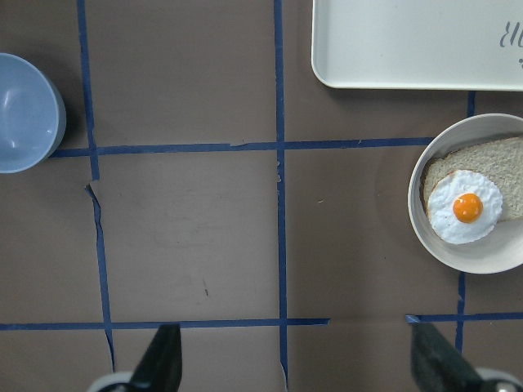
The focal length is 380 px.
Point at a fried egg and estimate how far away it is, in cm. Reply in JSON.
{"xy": [466, 200], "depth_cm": 45.8}
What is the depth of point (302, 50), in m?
0.467
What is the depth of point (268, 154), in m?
0.485
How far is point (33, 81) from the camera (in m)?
0.461
